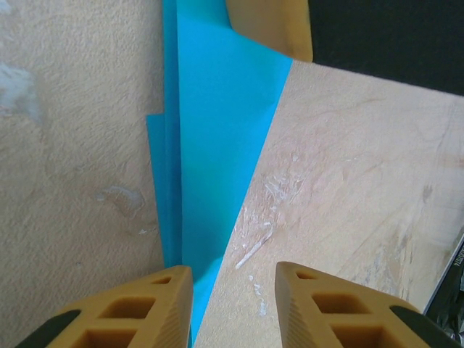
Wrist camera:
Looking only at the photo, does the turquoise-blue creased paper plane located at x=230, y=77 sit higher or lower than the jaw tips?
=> higher
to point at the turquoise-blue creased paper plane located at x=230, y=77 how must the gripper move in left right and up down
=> 0.0 cm left, 5.9 cm up
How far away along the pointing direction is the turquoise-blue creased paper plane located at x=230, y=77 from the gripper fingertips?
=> 2.9 cm
